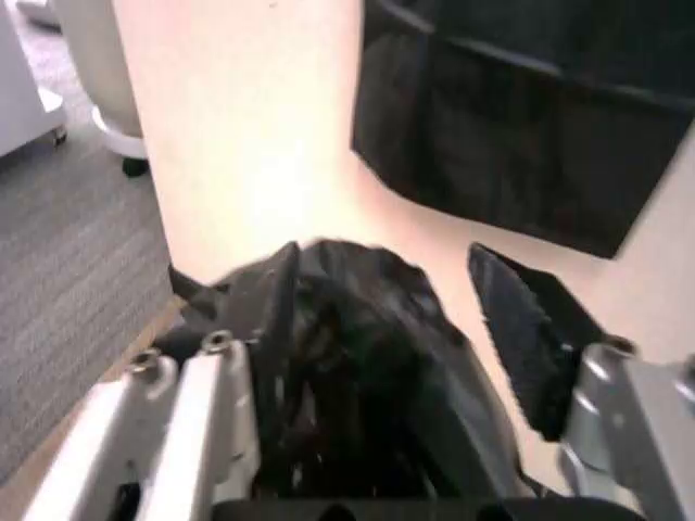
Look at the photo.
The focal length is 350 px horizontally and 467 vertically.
**Question:** Which is closer to where the photo was taken from, pixel (x=110, y=181) or pixel (x=677, y=186)? Format: JSON
**Answer:** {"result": "pixel (x=677, y=186)"}

**Question:** Depth reading at pixel (x=199, y=20)? (Unit: metres) Format: JSON
**Answer:** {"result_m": 0.458}

**Question:** From the camera, how far is pixel (x=194, y=105)? (Unit: metres) Format: JSON
**Answer:** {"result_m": 0.528}

